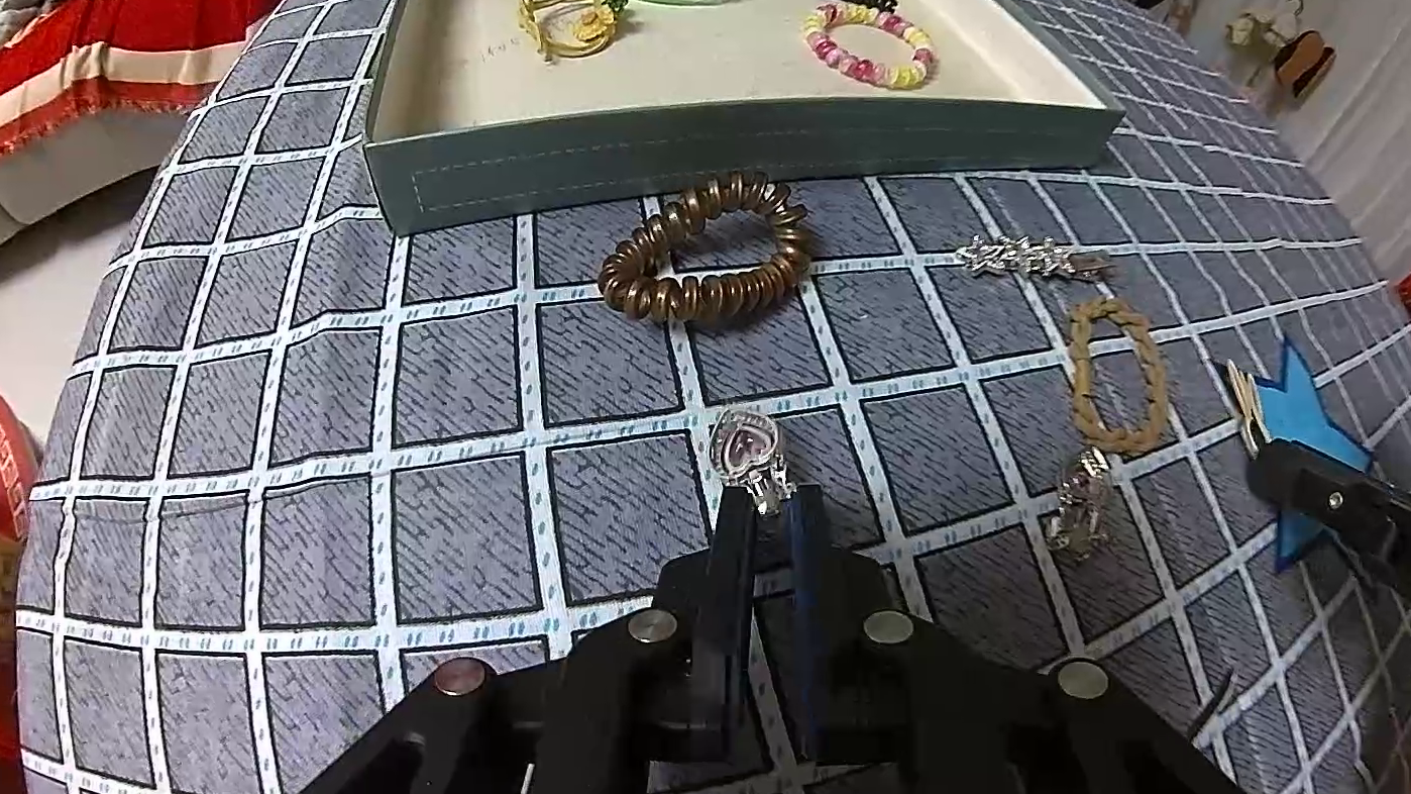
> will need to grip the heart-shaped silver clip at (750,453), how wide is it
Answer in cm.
1.5 cm
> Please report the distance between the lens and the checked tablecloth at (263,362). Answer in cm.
13.0 cm
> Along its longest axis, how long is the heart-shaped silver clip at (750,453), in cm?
2.5 cm
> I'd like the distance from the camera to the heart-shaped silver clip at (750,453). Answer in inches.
5.5 in
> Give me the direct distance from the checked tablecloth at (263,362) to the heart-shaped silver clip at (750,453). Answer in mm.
138 mm
